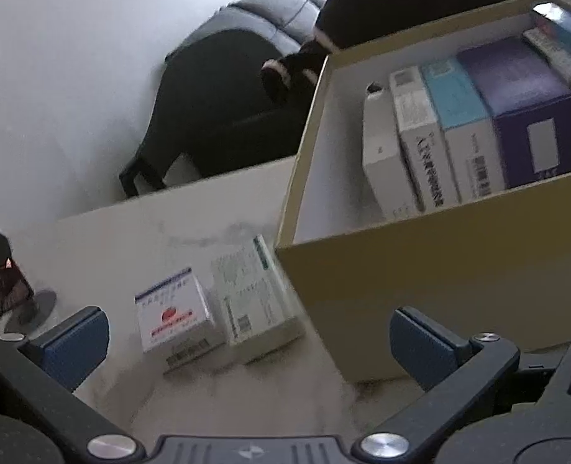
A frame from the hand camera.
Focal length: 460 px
1. Is the tan cardboard box near column 512, row 250 nearer than 100 millimetres to the camera or not?
nope
2. Is the purple carton near column 531, row 114 nearer than 100 millimetres to the camera or not?
nope
3. Is the spot at pixel column 539, row 146 nearer than 460 millimetres to the camera or not?
yep
4. Is the white marble-pattern tabletop near column 146, row 220 nearer than 300 millimetres to the camera or not?
nope
5. Is the spot at pixel column 492, row 48 nearer than 200 millimetres to the camera or not?
nope
6. Is the spot at pixel column 200, row 422 nearer than 140 millimetres to the camera or not?
nope
7. For this image, determine the depth of the pale green-printed carton near column 255, row 300. Roughly is fine. Answer in a sentence.
The image puts the pale green-printed carton near column 255, row 300 at a depth of 335 millimetres.
8. I need to know which of the white carton near column 381, row 151 and the spot at pixel column 118, row 281 is farther from the camera. Answer in a sentence.
Looking at the white carton near column 381, row 151 and the spot at pixel column 118, row 281, the one further back is the spot at pixel column 118, row 281.
